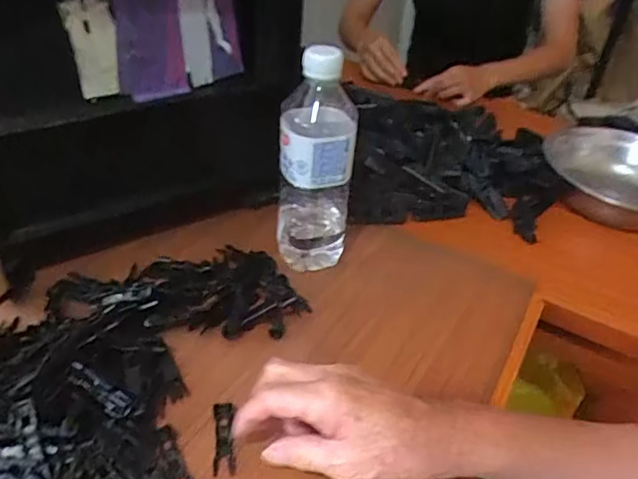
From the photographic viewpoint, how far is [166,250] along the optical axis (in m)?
0.526

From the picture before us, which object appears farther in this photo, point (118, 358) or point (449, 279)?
point (449, 279)

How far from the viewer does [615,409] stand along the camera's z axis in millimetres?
584

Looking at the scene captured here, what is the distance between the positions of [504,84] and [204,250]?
0.816 meters

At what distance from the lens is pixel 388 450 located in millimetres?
309

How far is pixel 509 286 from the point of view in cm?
54.8

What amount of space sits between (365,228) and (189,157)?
0.677 ft

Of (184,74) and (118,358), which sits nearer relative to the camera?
(118,358)

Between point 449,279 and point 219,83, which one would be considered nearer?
point 219,83

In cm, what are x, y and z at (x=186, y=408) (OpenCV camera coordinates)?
(-10.0, 12.7, 39.6)

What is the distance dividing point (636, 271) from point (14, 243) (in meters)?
0.649

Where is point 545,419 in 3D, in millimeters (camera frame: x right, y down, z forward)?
(145, 116, 338)

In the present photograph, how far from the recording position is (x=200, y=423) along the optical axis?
0.387 metres

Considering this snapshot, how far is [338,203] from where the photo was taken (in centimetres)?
50.7

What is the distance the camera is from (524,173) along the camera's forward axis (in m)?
0.689

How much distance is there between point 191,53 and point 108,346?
25.1cm

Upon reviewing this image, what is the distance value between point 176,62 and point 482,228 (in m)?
0.396

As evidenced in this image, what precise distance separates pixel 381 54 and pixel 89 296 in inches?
24.03

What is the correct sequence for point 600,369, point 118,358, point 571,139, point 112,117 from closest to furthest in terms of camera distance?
point 118,358, point 112,117, point 600,369, point 571,139

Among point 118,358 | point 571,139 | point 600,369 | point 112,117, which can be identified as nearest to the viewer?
point 118,358

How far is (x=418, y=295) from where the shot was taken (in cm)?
53.7

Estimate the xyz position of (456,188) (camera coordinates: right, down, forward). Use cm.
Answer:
(17.0, -6.3, 65.1)

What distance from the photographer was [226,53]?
0.463 metres
